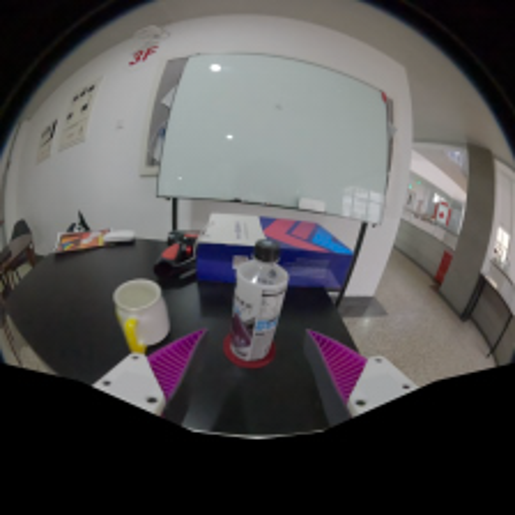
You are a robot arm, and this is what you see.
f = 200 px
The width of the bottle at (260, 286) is 6 cm.
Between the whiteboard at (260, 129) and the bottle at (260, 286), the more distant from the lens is the whiteboard.
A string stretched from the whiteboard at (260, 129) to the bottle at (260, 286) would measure 87 cm.
